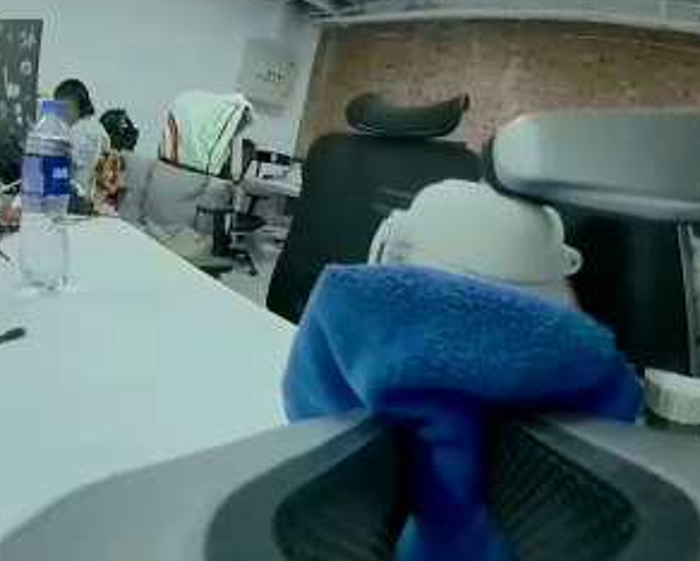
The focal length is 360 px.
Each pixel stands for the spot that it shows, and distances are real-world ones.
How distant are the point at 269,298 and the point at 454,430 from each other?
965mm

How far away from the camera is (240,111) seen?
1.606 metres

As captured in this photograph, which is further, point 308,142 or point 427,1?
point 308,142

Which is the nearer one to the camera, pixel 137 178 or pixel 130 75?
pixel 137 178

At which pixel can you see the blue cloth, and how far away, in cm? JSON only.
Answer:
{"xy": [459, 339], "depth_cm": 8.3}

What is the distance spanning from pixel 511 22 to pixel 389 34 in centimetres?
117.4

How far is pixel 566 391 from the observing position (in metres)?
0.079

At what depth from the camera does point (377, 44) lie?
3.011 meters

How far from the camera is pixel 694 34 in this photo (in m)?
1.446

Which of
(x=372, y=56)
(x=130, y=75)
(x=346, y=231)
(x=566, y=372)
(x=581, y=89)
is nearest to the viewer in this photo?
(x=566, y=372)

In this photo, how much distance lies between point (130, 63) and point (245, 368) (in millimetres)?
3138

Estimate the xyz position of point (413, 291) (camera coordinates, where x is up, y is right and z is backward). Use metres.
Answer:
(-0.003, 0.016, -0.089)

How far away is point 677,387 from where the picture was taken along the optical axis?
1.269 meters

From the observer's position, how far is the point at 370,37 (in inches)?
120.12

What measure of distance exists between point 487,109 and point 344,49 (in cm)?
170.4

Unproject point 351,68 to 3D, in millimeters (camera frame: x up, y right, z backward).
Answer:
(2050, -57, -3201)

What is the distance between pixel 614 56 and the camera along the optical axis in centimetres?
183.5

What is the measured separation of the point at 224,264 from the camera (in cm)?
88.0
